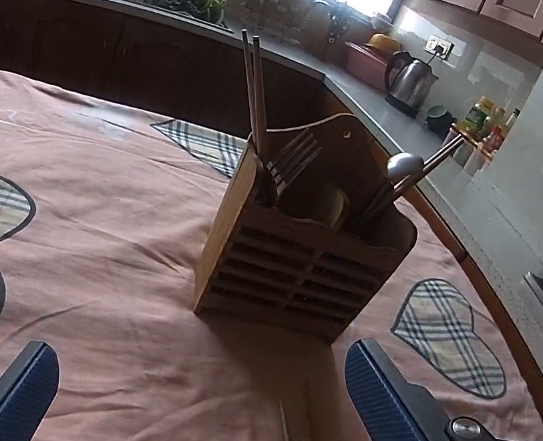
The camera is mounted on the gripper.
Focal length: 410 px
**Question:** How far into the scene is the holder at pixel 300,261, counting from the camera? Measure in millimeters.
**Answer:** 317 mm.

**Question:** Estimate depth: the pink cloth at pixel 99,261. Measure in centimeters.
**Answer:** 32.0 cm from the camera.

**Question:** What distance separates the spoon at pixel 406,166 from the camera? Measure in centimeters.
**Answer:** Its depth is about 35.7 cm.

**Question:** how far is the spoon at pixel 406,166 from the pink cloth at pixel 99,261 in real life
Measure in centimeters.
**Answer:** Estimated: 27.9 cm.

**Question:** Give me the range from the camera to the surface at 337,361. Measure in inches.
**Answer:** Its depth is about 14.3 in.

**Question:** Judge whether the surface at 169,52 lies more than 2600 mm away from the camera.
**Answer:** no

